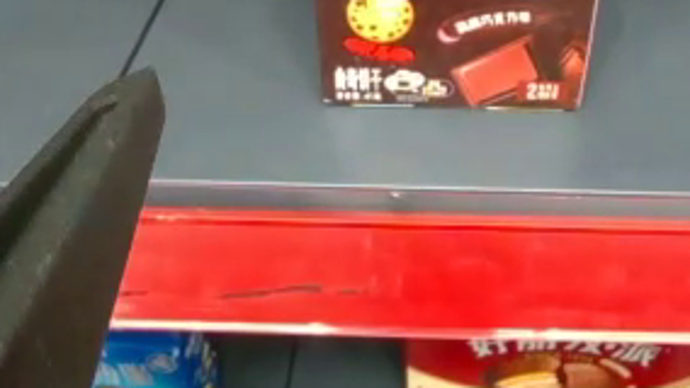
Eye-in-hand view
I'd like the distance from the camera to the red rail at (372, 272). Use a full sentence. The distance from the camera to the red rail at (372, 272) is 25.6cm.
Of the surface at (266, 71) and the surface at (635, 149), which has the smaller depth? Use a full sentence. Out of the surface at (266, 71) and the surface at (635, 149), closest to the camera is the surface at (635, 149).
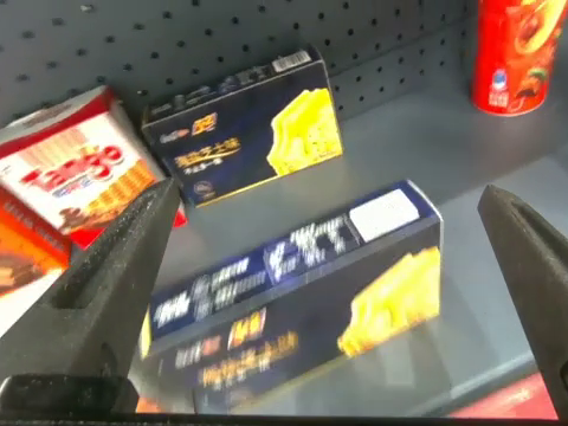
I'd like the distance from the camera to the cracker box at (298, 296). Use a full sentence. The distance from the camera to the cracker box at (298, 296) is 19.6cm.
